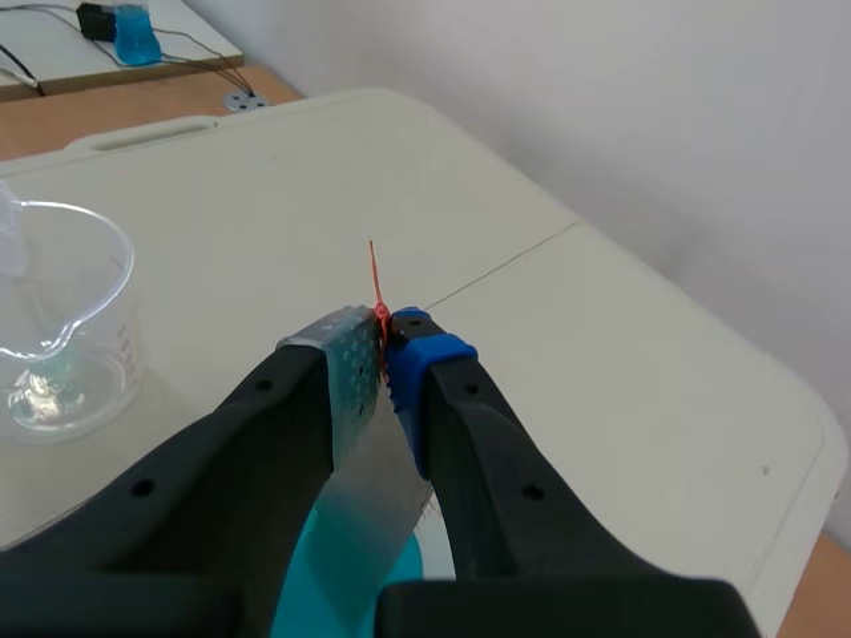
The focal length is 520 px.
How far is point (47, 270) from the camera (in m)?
0.260
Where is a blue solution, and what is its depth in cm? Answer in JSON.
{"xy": [137, 47], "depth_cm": 85.0}
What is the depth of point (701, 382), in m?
0.400
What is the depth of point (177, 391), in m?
0.294
